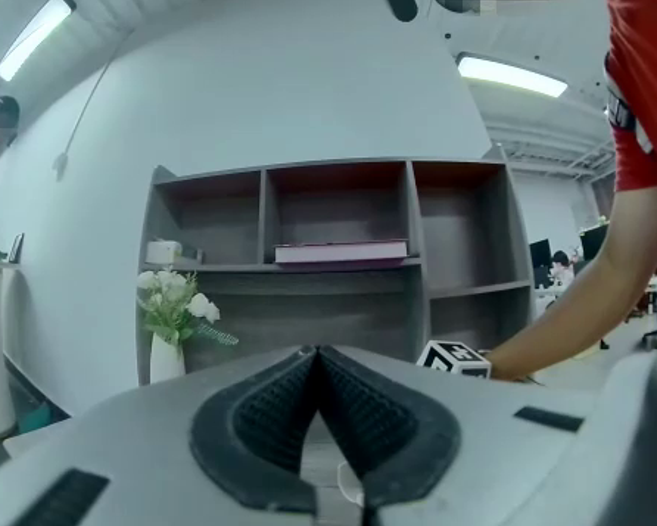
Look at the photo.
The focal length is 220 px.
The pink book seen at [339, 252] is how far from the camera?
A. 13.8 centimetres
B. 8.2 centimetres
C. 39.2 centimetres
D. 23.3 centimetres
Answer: C. 39.2 centimetres
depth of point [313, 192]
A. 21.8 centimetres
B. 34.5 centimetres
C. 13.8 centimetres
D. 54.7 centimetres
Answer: D. 54.7 centimetres
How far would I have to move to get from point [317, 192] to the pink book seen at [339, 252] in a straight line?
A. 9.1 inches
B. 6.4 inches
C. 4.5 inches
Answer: A. 9.1 inches
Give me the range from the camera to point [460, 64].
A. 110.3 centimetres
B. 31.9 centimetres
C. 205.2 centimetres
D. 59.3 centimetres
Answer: A. 110.3 centimetres
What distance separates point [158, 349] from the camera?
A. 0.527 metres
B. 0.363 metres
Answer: B. 0.363 metres
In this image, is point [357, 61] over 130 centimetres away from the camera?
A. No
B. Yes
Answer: A. No
